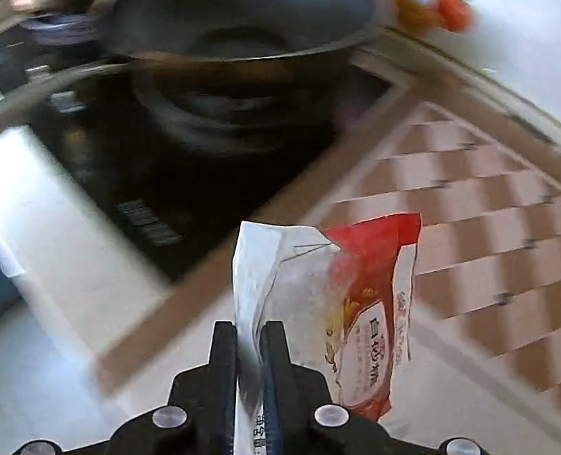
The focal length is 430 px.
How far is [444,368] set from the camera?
320mm

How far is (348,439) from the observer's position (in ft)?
0.23

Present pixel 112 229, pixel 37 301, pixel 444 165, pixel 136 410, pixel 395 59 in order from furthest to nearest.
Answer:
pixel 395 59
pixel 444 165
pixel 112 229
pixel 37 301
pixel 136 410

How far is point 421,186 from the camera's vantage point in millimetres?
431

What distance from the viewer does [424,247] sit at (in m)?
0.39

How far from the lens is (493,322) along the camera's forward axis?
0.34 meters

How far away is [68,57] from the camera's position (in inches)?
22.24

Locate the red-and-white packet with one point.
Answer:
[332,306]

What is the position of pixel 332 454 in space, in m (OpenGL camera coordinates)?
(0.010, -0.042, -0.070)

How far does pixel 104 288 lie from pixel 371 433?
1.119 feet

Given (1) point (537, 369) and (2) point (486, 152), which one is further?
(2) point (486, 152)

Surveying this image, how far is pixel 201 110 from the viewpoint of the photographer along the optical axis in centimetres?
43.5

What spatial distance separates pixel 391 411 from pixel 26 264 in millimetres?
369

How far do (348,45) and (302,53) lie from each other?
4.5 centimetres

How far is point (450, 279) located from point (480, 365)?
86mm

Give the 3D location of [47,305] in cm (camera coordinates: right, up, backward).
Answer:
(-21.6, -7.5, -34.8)

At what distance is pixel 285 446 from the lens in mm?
70

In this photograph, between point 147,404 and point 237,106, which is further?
point 237,106
